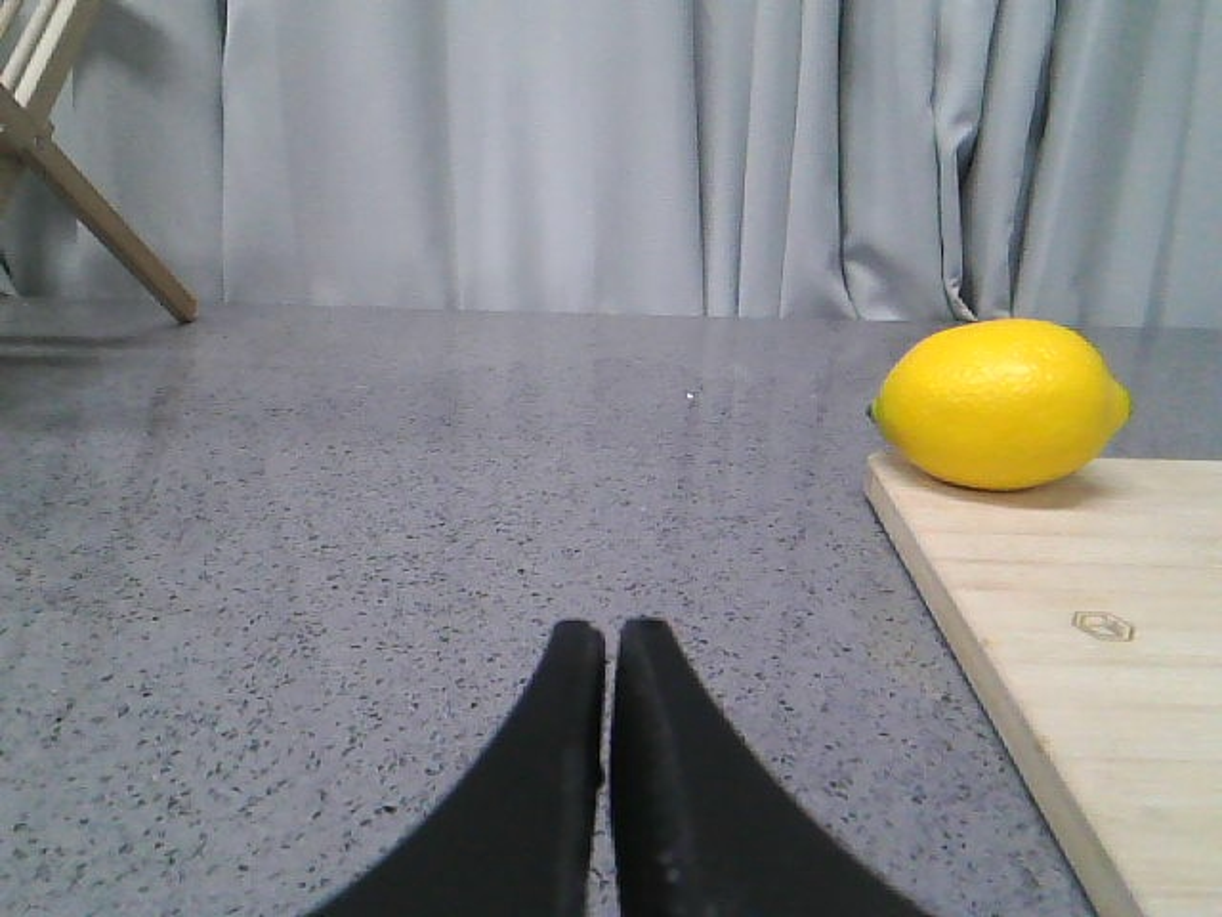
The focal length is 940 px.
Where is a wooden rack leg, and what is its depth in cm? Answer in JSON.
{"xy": [77, 182], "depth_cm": 54.3}
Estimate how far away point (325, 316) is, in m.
0.70
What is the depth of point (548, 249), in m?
0.72
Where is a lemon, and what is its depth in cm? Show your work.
Position in the image: (1003, 402)
Edges: (916, 465), (1088, 342)
Span in pixels = √((1088 − 916)² + (465 − 342)²) = 211 px
Real span ≈ 7.7 cm
Distance from the camera = focal length × real span / span in pixels = 940 × 7.7 / 211 = 34.3 cm
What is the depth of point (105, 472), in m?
0.43
